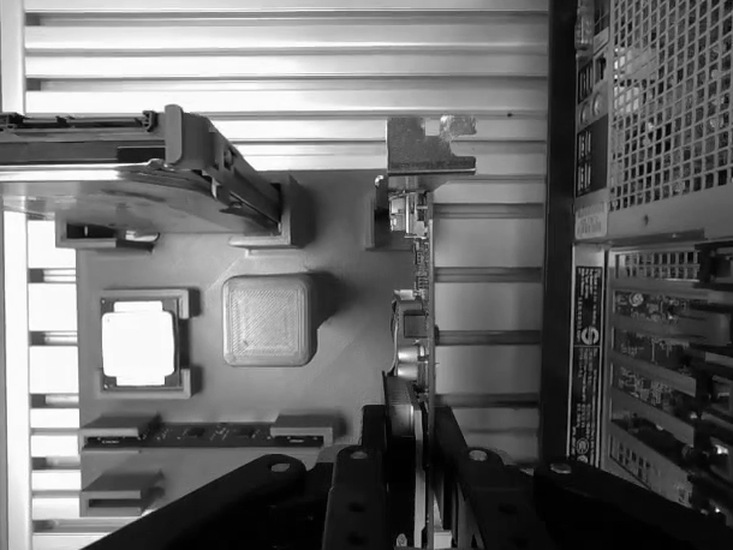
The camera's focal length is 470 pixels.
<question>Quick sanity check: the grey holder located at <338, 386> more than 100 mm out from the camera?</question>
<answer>Yes</answer>
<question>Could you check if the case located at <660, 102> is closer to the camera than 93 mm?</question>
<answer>No</answer>
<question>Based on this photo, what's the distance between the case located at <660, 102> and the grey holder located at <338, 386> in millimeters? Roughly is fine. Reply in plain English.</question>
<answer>Estimated: 219 mm.</answer>
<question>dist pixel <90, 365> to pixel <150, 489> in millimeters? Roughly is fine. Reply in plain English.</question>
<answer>Just about 83 mm.</answer>
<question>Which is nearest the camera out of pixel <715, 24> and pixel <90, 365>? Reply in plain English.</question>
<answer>The closer one is pixel <715, 24>.</answer>
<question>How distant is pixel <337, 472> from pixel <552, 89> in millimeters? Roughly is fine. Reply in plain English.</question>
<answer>Around 257 mm, point to point.</answer>
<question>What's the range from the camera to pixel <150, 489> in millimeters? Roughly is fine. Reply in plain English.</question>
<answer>It's roughly 278 mm from the lens.</answer>
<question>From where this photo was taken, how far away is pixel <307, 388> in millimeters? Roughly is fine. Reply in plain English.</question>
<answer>Roughly 289 mm.</answer>
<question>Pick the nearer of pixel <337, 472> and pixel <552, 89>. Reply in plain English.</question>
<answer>Pixel <337, 472> is closest.</answer>
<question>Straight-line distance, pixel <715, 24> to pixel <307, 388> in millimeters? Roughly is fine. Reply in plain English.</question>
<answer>About 255 mm, straight-line.</answer>
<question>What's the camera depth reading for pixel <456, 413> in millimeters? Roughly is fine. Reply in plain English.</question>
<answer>I'd estimate 294 mm.</answer>
